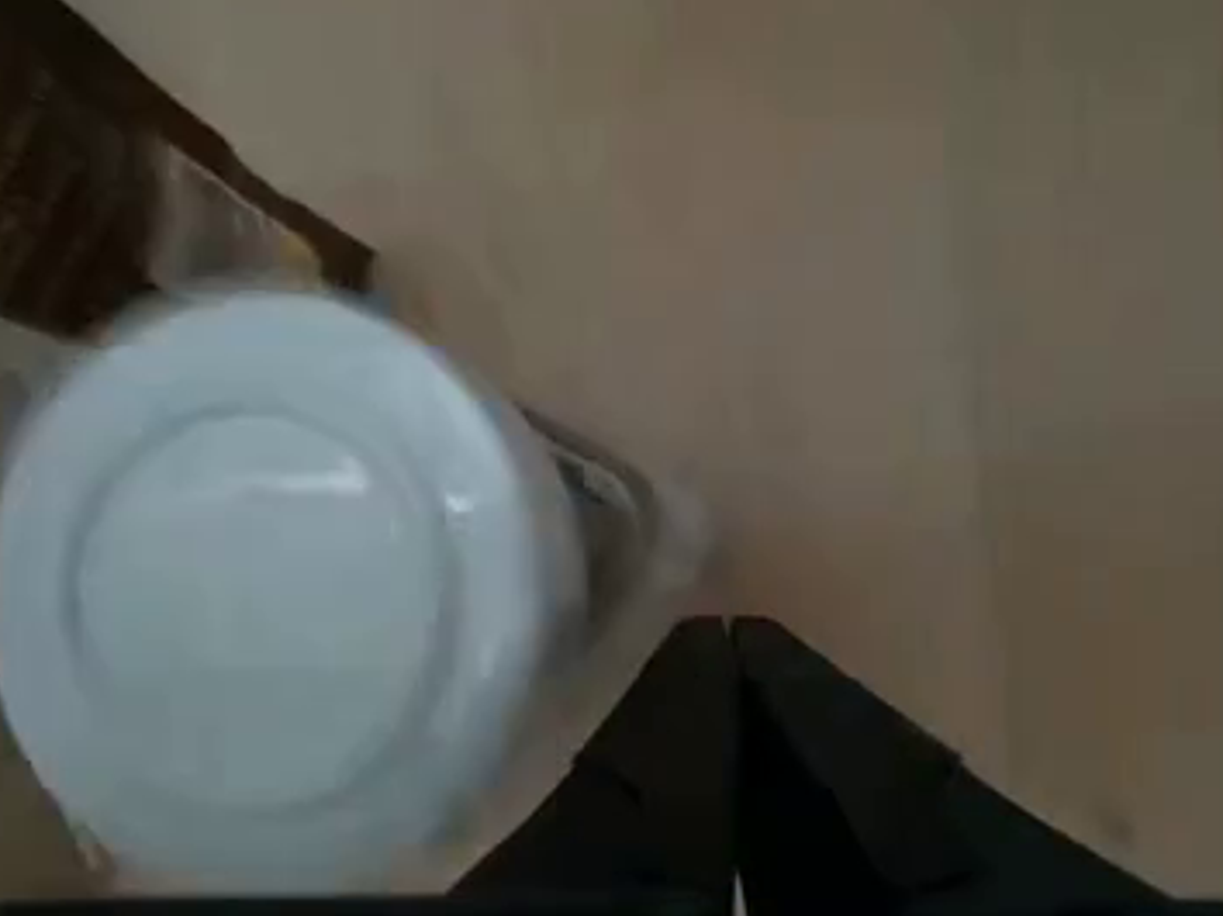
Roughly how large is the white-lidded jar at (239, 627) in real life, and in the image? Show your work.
Actual size: about 4.6 cm
Edges: (89, 836), (436, 353)
Size in pixels = sqrt((436 - 89)^2 + (836 - 353)^2) = 595 px
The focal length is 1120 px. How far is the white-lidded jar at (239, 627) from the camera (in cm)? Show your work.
Depth = focal length * actual size / size in pixels = 1120 * 4.6 / 595 = 8.7 cm
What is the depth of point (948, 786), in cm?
7.0
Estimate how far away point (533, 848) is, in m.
0.06
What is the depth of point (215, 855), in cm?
8.5
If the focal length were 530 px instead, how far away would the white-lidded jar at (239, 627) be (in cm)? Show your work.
Depth = focal length * actual size / size in pixels = 530 * 4.6 / 595 = 4.1 cm
